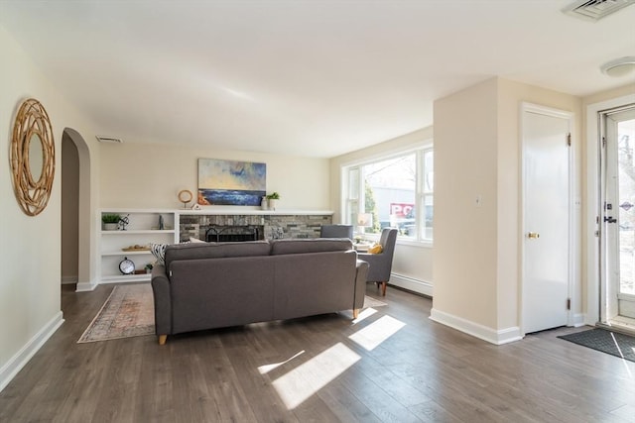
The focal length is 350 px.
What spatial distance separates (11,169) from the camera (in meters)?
2.54

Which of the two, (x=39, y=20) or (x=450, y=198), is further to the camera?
(x=450, y=198)

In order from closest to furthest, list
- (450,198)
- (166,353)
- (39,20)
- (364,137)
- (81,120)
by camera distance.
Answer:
(39,20)
(166,353)
(450,198)
(81,120)
(364,137)

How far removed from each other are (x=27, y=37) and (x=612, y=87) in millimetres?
5140

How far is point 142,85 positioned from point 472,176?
3388 millimetres

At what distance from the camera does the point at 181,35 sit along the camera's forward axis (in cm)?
248

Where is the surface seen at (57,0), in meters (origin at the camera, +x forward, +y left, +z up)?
(2.12, 1.58, 1.28)

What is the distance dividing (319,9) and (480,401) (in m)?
2.63

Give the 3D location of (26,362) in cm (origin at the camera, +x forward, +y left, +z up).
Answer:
(269, 224, -116)

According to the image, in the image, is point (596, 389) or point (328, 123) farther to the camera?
point (328, 123)

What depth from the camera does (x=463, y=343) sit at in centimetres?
315

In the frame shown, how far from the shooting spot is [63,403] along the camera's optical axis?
2.13m

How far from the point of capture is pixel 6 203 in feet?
8.14

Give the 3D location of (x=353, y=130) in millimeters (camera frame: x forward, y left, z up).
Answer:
(5211, -541, 1215)

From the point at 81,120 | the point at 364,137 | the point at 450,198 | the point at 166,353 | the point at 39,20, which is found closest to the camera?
the point at 39,20

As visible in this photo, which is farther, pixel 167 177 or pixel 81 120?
pixel 167 177

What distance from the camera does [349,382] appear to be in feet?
7.88

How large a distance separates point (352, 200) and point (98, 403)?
5.64m

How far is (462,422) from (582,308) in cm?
270

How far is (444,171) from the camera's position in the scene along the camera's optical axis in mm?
3748

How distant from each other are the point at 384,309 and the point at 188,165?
4.51 metres

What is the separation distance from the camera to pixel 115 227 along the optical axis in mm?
5934

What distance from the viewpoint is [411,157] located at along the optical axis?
557cm
